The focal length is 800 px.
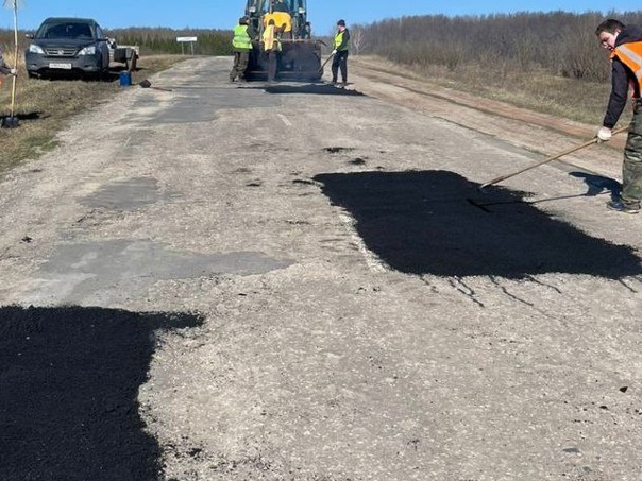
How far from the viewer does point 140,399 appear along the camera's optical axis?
12.4ft

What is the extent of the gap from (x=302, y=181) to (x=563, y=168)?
348 cm

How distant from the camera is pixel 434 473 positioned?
3.27m

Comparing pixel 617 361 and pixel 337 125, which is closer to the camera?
pixel 617 361

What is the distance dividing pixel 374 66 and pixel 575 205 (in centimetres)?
3344

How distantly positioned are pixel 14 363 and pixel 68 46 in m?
18.5

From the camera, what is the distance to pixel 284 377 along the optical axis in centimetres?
407

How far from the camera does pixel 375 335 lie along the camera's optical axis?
15.1ft

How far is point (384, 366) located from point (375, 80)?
2355cm

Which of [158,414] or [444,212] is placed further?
[444,212]

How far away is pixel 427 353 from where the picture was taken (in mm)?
4373

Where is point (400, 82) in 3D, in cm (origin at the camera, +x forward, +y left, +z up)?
(2653, -261, 524)

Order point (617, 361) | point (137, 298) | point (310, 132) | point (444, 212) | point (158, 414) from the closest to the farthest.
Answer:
point (158, 414)
point (617, 361)
point (137, 298)
point (444, 212)
point (310, 132)

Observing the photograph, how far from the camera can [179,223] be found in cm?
702

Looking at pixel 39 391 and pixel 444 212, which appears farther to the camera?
pixel 444 212

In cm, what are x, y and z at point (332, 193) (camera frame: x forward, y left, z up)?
(821, -11, 48)

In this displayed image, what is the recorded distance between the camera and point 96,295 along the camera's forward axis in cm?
515

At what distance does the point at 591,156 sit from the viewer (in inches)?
448

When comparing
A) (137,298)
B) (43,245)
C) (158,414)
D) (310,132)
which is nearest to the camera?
(158,414)

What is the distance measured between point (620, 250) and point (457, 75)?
95.4ft

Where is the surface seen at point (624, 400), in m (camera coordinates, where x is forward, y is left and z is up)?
(3.90, -1.43, -0.76)

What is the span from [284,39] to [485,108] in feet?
25.8

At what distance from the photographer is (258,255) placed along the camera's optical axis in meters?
6.09
